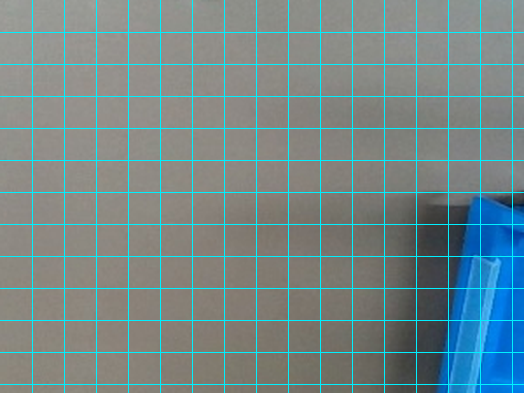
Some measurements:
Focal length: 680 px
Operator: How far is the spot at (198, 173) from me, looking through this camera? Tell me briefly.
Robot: The depth of the spot at (198, 173) is 0.60 m.
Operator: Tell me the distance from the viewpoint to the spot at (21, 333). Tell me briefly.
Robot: The spot at (21, 333) sits 0.63 m from the camera.
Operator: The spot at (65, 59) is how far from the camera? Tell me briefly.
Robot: Relative to the camera, the spot at (65, 59) sits at a depth of 0.56 m.
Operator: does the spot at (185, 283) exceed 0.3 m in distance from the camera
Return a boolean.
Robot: true
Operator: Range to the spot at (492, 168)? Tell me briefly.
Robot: The estimated depth of the spot at (492, 168) from the camera is 0.63 m.
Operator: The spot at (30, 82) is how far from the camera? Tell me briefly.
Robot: Seen from the camera, the spot at (30, 82) lies at a depth of 0.56 m.
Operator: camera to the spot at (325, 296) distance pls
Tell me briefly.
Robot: The spot at (325, 296) lies at roughly 0.65 m from the camera.
